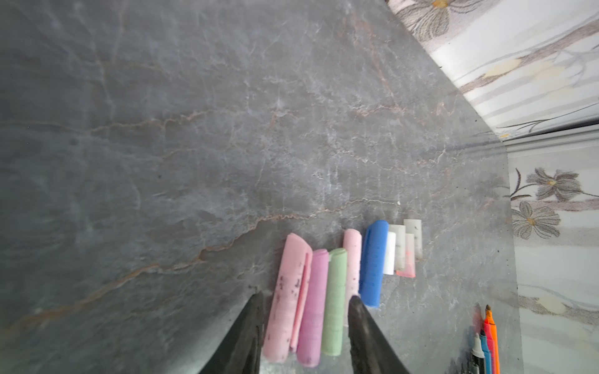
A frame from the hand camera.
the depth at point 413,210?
8.8 inches
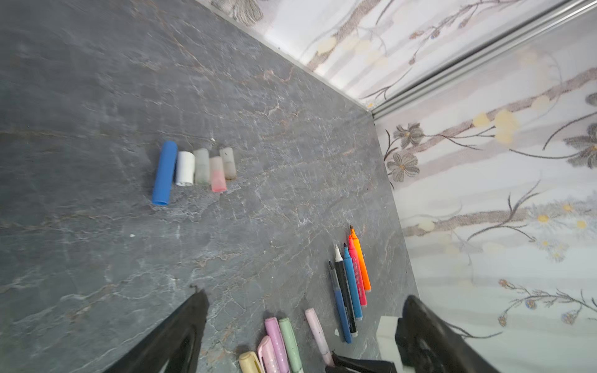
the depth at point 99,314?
6.0 inches
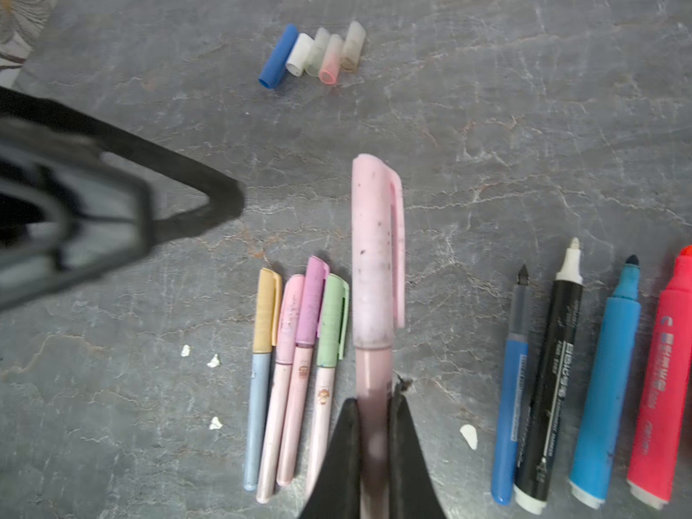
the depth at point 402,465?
2.6 inches
